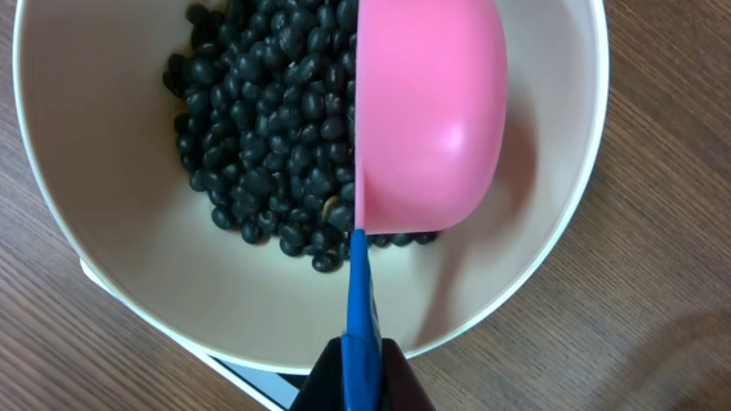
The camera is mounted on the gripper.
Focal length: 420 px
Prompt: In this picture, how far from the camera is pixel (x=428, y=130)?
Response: 9.4 cm.

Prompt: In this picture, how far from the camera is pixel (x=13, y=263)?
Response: 24.4 cm.

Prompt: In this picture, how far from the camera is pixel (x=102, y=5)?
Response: 13.6 cm.

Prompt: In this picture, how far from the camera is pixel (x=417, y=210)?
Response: 10.2 cm.

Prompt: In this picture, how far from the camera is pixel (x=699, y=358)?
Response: 22.2 cm.

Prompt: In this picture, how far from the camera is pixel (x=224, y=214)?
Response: 17.4 cm.

